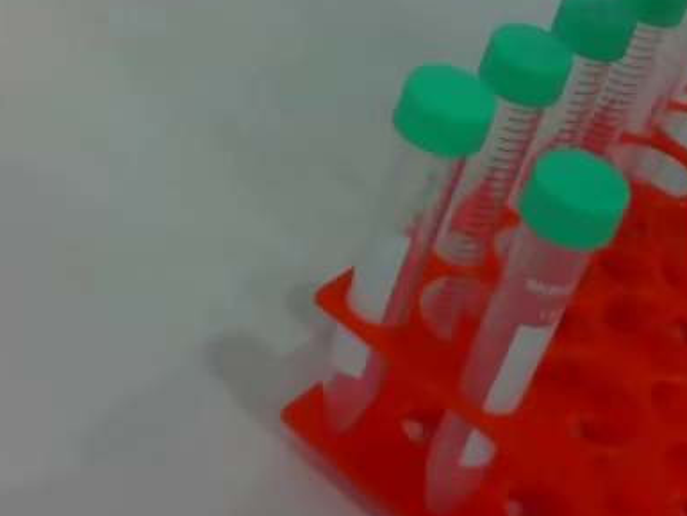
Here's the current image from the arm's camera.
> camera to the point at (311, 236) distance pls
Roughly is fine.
36 cm from the camera.
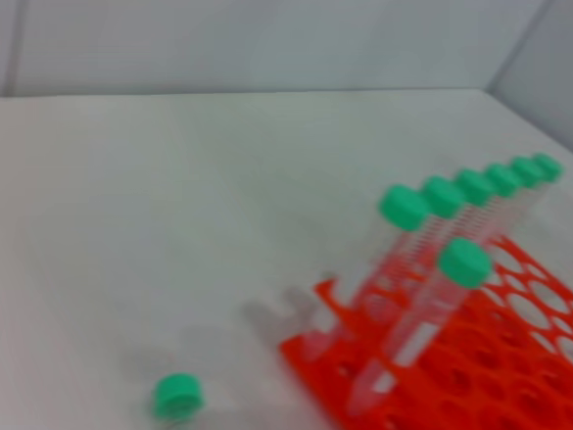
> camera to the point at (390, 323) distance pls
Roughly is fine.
30 cm from the camera.
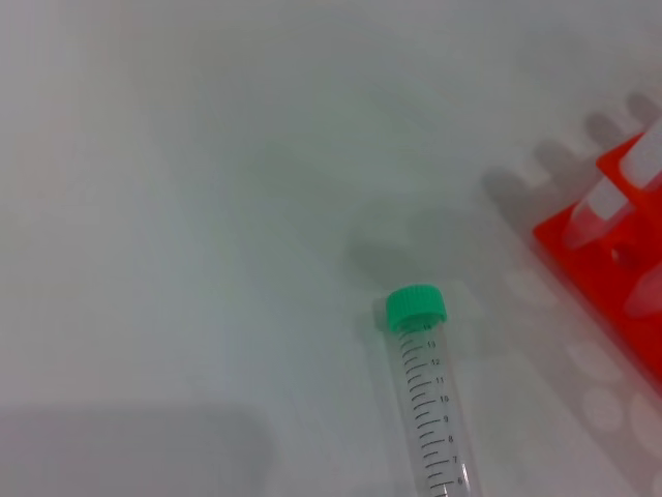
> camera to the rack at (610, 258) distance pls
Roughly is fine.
26 cm from the camera.
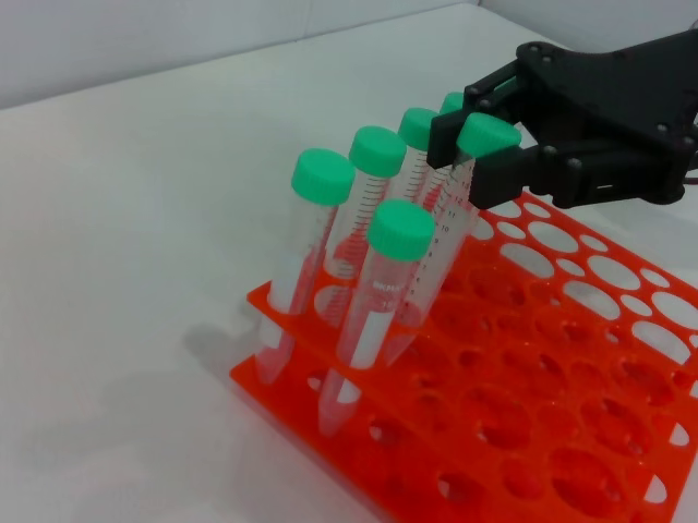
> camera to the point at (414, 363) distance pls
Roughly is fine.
26 cm from the camera.
